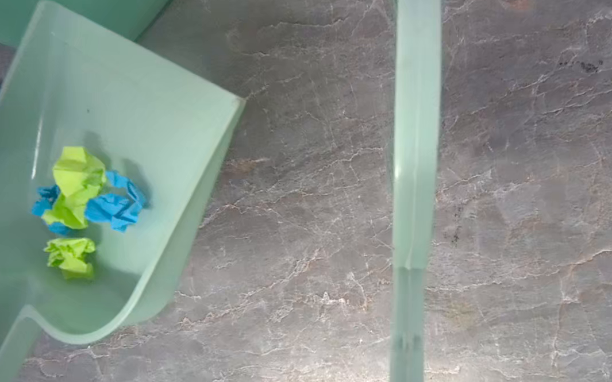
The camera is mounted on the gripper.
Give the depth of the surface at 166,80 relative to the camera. 21.7 cm.
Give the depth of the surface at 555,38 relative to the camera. 24.3 cm.
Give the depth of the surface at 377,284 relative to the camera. 28.3 cm.
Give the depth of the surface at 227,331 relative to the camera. 33.5 cm.
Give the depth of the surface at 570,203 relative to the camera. 23.0 cm.
